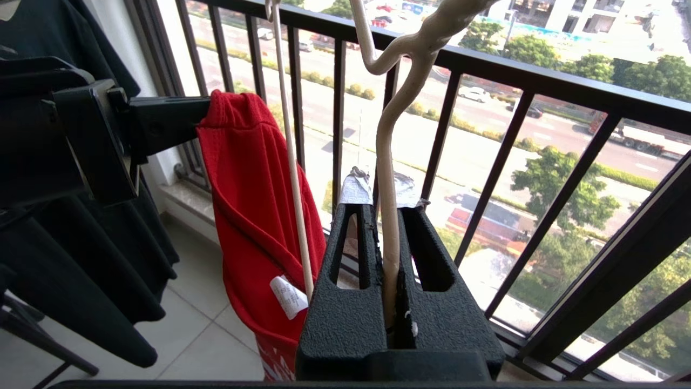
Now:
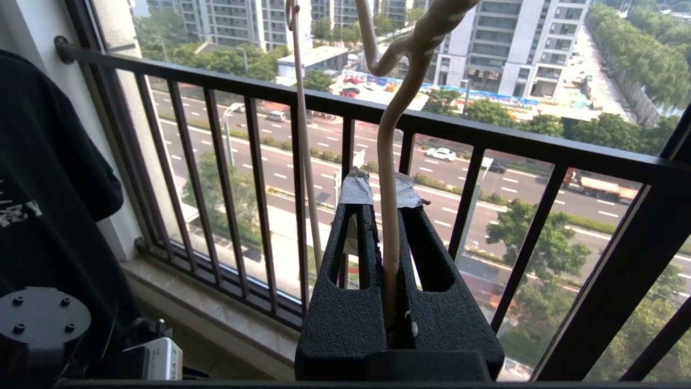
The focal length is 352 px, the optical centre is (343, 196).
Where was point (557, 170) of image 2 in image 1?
[608, 122]
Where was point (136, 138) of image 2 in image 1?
[174, 66]
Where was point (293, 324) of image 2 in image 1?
hidden
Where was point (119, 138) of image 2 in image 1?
[158, 64]
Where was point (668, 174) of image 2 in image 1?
out of view
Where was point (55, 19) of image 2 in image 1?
out of view
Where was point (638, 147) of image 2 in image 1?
out of view
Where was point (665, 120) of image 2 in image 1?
out of view
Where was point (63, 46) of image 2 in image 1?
out of view
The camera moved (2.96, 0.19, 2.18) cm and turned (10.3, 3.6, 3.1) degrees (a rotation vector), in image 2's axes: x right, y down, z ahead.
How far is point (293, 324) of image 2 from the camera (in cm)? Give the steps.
Same point in image 1: hidden, so can't triangulate
Estimated depth ≈ 105.2 cm
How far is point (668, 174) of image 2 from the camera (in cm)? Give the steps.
Same point in image 1: out of view, so can't triangulate
Estimated depth ≈ 43.1 cm
